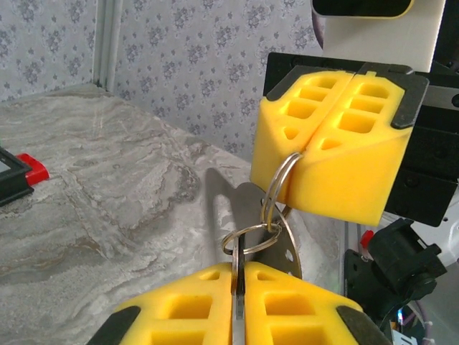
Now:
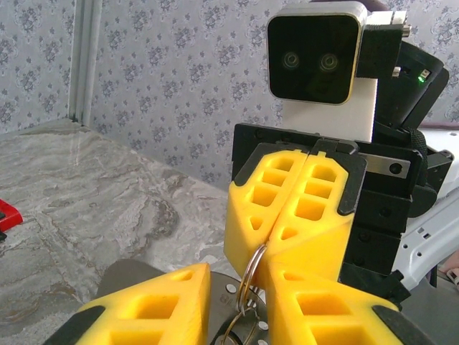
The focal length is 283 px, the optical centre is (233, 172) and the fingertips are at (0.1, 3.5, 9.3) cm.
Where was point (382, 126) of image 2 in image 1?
[441, 67]
